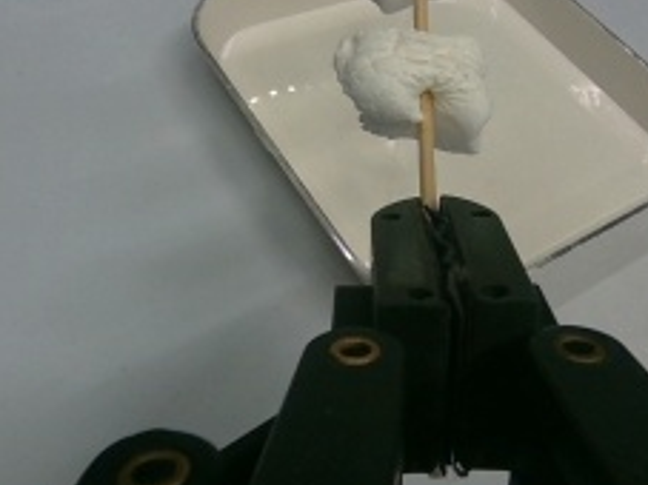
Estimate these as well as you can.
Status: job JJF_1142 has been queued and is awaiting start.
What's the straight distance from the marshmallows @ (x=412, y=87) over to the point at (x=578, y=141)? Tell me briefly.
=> That's roughly 16.0 cm.
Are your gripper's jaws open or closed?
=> They are closed around the wooden stick.
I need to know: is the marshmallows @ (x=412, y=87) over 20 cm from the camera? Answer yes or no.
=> no
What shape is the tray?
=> The tray is rectangular with rounded corners.
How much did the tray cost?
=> I can't tell the tray's price from the photo.
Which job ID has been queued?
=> The queued job ID is JJF_1142.
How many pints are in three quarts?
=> There are six pints in three quarts.
